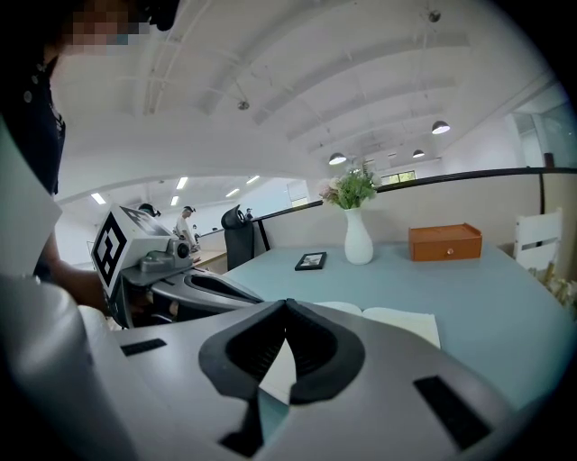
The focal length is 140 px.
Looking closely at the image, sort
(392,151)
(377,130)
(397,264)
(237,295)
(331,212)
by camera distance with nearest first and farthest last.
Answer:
(237,295)
(397,264)
(331,212)
(377,130)
(392,151)

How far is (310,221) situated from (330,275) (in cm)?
40.7

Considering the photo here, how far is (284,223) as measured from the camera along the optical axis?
91.1cm

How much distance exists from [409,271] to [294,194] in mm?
5724

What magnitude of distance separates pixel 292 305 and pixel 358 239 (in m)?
0.412

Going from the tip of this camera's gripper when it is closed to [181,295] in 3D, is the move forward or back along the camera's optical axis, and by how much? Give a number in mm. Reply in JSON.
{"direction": "back", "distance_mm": 19}

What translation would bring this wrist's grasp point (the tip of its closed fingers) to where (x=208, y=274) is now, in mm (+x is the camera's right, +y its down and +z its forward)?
(-87, -5, 39)

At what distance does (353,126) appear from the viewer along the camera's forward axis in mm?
3394

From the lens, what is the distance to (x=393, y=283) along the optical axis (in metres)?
0.295

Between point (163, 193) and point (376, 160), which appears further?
point (376, 160)

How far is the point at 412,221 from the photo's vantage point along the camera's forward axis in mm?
471

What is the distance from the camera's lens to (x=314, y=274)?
1.565 ft

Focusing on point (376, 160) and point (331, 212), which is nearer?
point (331, 212)

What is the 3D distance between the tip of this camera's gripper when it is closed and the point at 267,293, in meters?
0.351

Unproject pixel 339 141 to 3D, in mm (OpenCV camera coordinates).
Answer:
(1819, -3238, 4099)

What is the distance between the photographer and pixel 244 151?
2860mm

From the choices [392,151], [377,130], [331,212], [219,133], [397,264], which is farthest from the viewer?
[392,151]

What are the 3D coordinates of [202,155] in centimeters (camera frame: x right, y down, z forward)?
(-162.3, -149.3, 213.6)

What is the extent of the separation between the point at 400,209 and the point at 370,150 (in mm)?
5868

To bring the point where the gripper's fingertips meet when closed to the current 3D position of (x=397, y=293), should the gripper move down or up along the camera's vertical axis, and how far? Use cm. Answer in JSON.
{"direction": "down", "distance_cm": 9.0}

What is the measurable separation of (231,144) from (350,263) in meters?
3.326

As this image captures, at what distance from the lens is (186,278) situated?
0.389ft

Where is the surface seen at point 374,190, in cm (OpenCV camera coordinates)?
(26.8, -13.3, 36.9)

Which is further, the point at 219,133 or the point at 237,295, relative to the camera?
the point at 219,133

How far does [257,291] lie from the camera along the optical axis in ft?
1.486

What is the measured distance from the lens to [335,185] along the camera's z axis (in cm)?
40.3

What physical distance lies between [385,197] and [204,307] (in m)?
0.700
